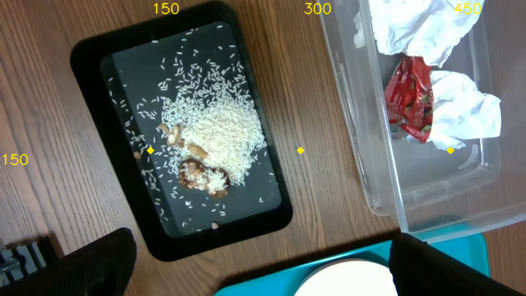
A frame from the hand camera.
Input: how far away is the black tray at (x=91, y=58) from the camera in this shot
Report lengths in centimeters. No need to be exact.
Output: about 30 cm
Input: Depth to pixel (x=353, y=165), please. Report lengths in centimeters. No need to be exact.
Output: about 36 cm
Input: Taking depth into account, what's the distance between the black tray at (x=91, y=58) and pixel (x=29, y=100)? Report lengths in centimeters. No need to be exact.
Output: about 10 cm
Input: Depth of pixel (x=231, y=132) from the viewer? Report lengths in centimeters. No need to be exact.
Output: about 33 cm
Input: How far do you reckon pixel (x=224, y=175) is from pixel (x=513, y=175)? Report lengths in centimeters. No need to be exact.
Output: about 40 cm
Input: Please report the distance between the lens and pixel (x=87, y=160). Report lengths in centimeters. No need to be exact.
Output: about 34 cm
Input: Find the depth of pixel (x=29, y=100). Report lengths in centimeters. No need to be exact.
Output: about 32 cm
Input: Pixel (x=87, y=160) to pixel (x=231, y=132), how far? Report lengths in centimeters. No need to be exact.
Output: about 19 cm
